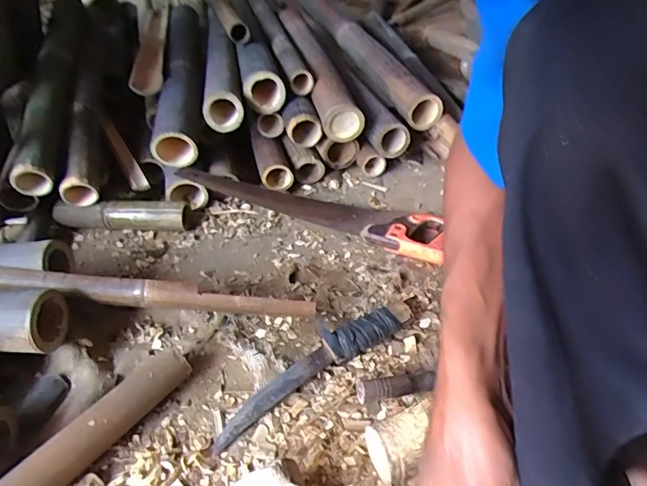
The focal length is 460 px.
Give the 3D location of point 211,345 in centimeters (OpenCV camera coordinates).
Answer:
(-14.8, 13.6, 61.0)

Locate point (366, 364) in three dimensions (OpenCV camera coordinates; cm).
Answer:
(5.6, 15.7, 59.3)

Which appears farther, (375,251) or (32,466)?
(375,251)

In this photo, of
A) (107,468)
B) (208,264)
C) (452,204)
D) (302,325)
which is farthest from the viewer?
(208,264)

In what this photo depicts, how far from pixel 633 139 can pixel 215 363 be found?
0.531 metres

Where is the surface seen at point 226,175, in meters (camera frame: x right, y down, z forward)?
(-0.182, -0.128, 0.864)

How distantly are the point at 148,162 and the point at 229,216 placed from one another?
0.220 meters

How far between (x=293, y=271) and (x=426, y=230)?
0.822 ft

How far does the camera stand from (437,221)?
779 mm

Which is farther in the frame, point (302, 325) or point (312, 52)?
point (312, 52)

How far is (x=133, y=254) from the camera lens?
0.769m

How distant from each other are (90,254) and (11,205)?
16.3 centimetres

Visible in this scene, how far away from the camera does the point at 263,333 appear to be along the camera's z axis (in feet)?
2.075

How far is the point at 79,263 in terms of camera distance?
2.436 feet

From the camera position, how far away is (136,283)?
1.954ft

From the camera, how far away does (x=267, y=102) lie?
2.780 ft

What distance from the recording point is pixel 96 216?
31.43 inches

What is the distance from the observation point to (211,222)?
0.822 meters

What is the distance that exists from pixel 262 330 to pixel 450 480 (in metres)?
0.395

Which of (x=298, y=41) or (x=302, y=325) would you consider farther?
(x=298, y=41)

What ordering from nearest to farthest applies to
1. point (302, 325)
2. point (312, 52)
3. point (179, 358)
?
1. point (179, 358)
2. point (302, 325)
3. point (312, 52)

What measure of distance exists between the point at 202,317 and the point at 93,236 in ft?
1.017

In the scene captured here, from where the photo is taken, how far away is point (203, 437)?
1.703 feet
